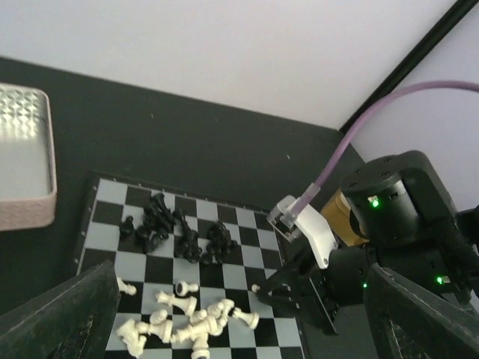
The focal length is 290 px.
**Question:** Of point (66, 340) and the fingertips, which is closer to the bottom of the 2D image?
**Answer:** point (66, 340)

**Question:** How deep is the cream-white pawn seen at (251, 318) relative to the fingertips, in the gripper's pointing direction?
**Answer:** approx. 156 millimetres

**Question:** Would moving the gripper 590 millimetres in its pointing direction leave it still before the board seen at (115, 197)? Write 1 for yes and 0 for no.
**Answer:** 0

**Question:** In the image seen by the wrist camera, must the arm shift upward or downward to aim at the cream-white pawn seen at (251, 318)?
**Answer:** down

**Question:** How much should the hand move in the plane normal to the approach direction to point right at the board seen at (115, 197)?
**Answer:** 156 millimetres to the left, then 101 millimetres down

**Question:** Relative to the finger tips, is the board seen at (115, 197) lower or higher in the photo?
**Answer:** higher

